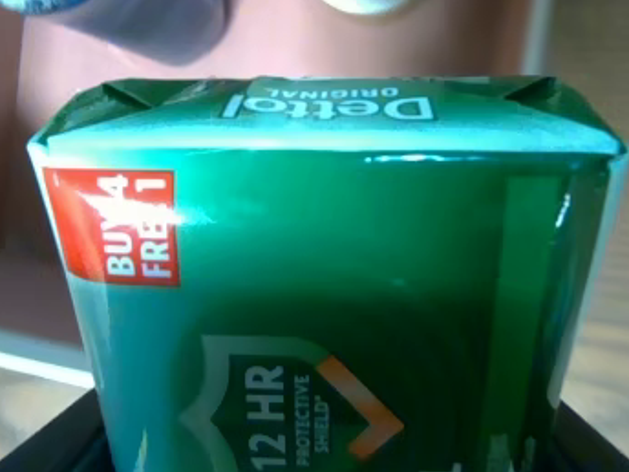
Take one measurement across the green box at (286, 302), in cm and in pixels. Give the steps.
Actual span ≈ 4.9 cm
Edge pixels: (75, 304), (581, 301)
Span in pixels = √((581 − 75)² + (304 − 301)²) = 506 px
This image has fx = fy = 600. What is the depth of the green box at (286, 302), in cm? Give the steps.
Distance from the camera = focal length × actual span ÷ span in pixels = 600 × 4.9 ÷ 506 = 5.8 cm
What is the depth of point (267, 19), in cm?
22.8
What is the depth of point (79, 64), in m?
0.241
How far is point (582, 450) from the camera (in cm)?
6.9
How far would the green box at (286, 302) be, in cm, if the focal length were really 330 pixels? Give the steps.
Distance from the camera = focal length × actual span ÷ span in pixels = 330 × 4.9 ÷ 506 = 3.2 cm
